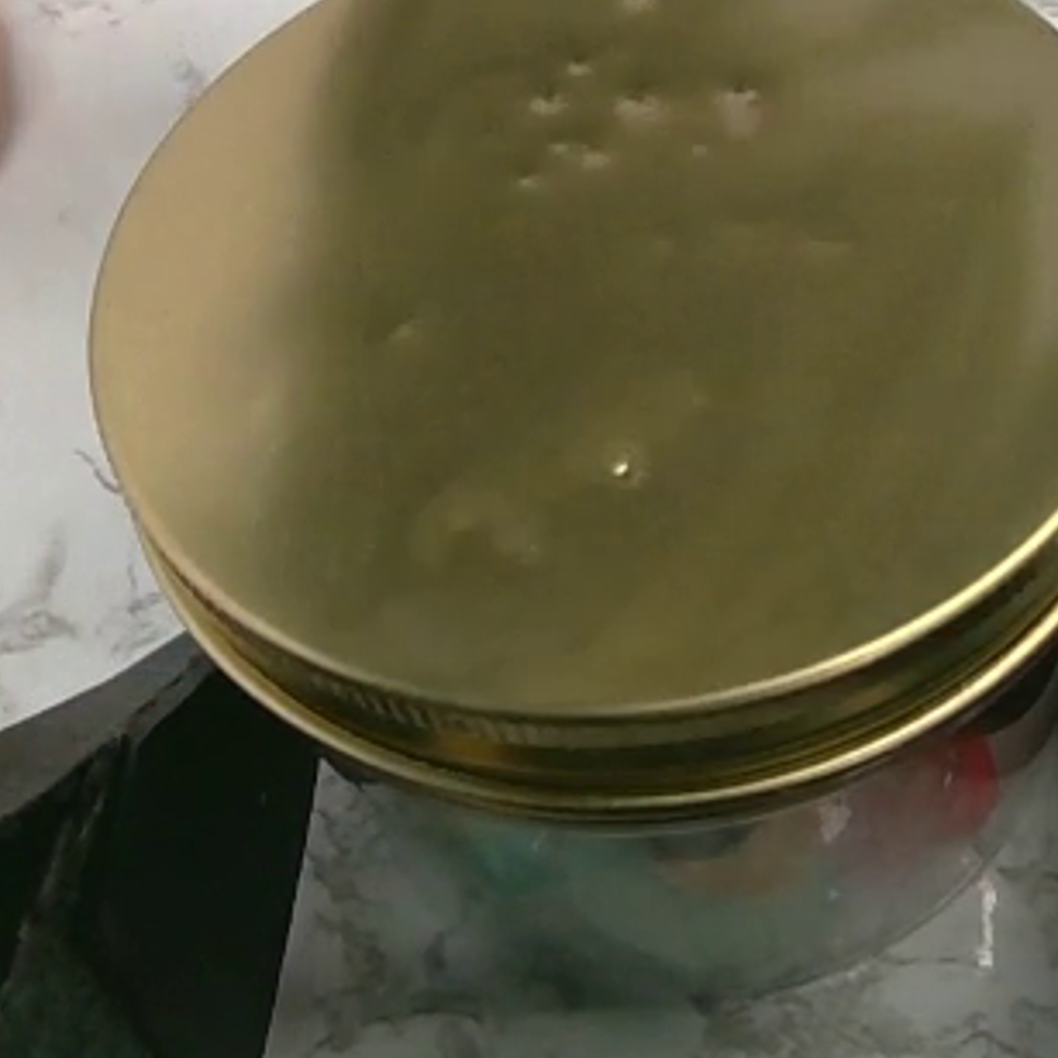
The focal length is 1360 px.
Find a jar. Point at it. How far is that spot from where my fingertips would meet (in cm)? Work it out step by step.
Where the fingertips would meet: pixel (696, 608), depth ≈ 14.9 cm
Jar: pixel (628, 339), depth ≈ 9.6 cm
Forward = object depth - fingertip depth = 9.6 - 14.9 = -5.3 cm
Right of the fingertips ≈ -0.4 cm
Down from the fingertips ≈ -2.6 cm
Straight-line distance = √(forward² + right² + down²) = √((-5.3)² + (-0.4)² + (-2.6)²) = 5.9 cm
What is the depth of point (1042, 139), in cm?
10.5
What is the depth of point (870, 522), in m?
0.087
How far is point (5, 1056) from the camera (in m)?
0.079
